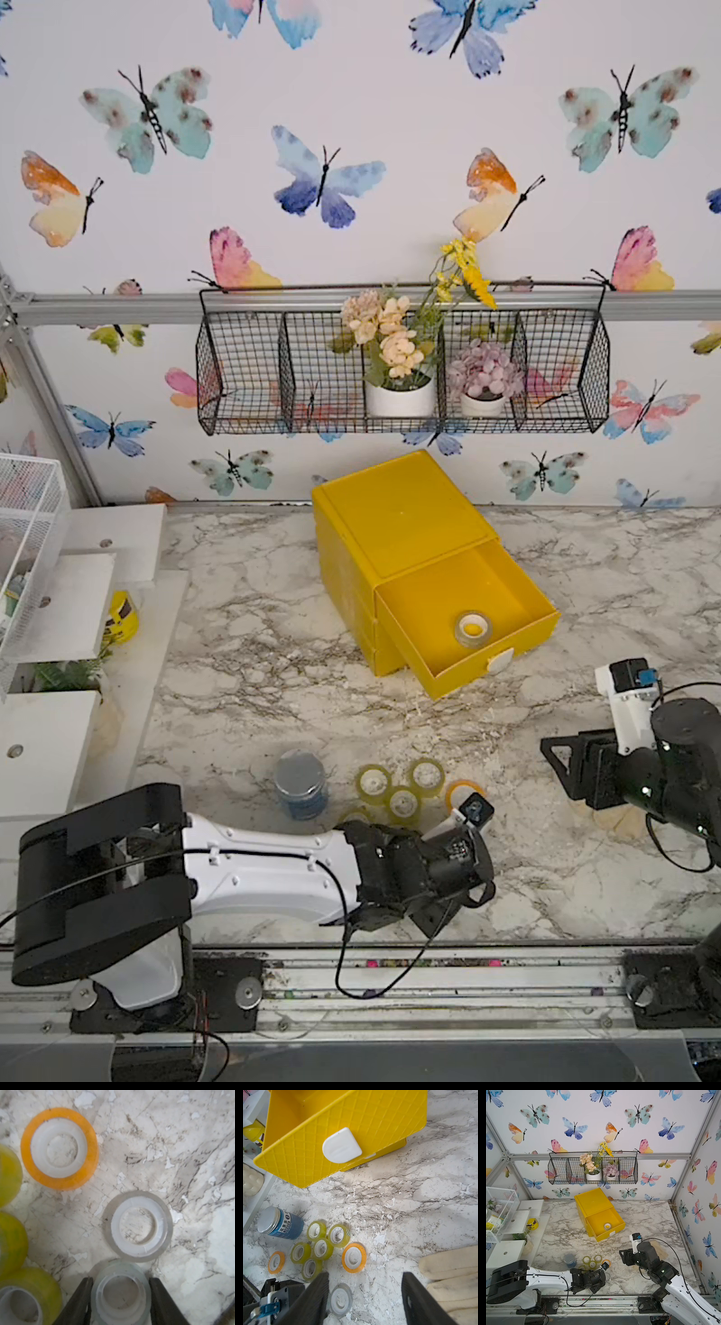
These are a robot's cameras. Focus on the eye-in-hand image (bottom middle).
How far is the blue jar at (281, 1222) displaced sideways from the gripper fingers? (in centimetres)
left 19.2 centimeters
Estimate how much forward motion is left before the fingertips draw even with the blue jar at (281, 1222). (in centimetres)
20.1 centimeters
